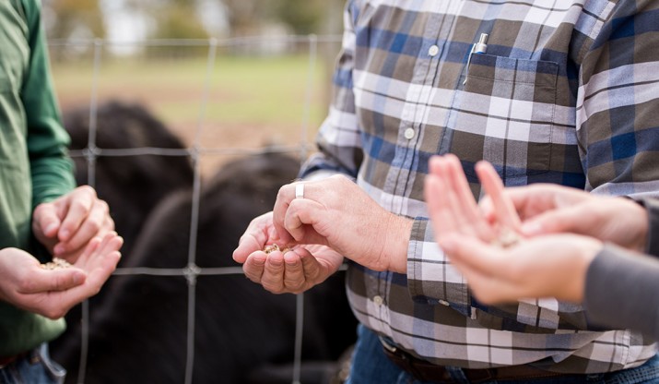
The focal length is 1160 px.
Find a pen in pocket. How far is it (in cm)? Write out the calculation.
Position in the image: (476, 50)
Edges: (463, 84), (486, 33)
Apparent size = sqrt((486 - 463)**2 + (84 - 33)**2) = 56 px
Actual size ~ 6.6 cm
Depth = focal length * actual size / apparent size = 1160 * 6.6 / 56 = 136.7 cm
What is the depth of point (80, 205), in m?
1.568
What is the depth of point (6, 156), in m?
1.514
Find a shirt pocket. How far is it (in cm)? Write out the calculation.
Position in the image: (506, 114)
Edges: (504, 179), (510, 57)
Apparent size = sqrt((510 - 504)**2 + (179 - 57)**2) = 122 px
Actual size ~ 14.2 cm
Depth = focal length * actual size / apparent size = 1160 * 14.2 / 122 = 135.0 cm
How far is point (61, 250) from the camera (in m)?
1.556
